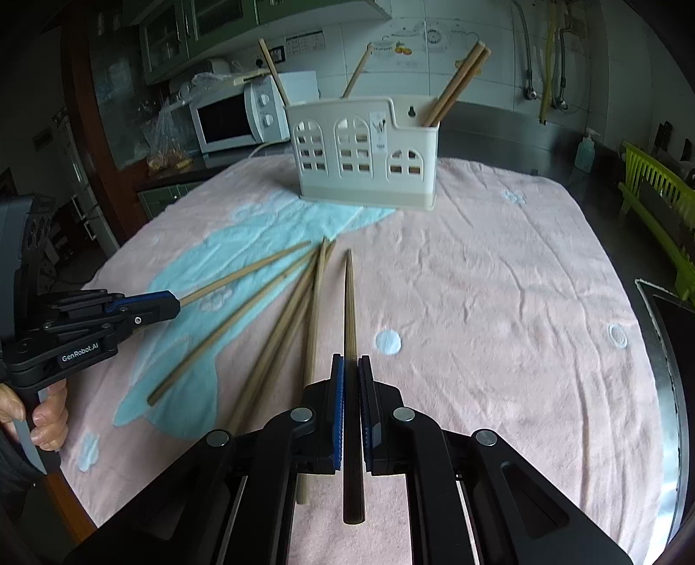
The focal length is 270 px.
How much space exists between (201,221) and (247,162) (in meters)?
0.33

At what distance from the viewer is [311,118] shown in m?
0.29

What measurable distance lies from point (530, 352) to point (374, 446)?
16.8cm

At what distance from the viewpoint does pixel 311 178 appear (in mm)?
359

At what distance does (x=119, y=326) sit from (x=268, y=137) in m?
0.86

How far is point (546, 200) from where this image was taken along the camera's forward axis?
0.35 metres

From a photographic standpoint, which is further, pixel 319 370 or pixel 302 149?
pixel 302 149

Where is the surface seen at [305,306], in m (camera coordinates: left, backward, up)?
(0.035, -0.222, -0.020)

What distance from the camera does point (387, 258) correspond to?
0.26 m

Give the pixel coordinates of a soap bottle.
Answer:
(586, 152)

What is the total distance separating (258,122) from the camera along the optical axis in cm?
75.9

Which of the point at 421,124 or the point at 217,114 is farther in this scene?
the point at 217,114

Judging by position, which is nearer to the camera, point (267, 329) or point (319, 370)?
point (319, 370)

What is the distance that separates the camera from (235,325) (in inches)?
8.62

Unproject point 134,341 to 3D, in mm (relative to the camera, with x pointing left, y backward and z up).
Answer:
(223, -212, -59)

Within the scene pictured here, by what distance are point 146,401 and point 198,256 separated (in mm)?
197

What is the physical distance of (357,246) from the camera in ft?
0.93

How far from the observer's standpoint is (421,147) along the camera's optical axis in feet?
0.91
